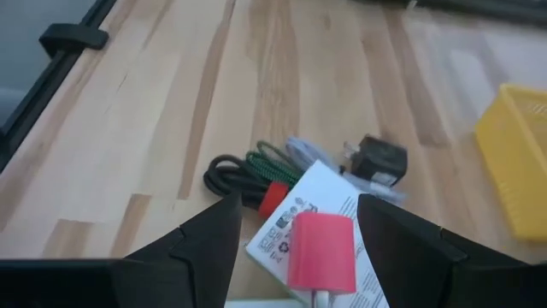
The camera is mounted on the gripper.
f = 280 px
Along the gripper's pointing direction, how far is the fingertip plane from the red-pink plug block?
0.6 inches
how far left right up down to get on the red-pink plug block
0.5 inches right / 1.7 inches down
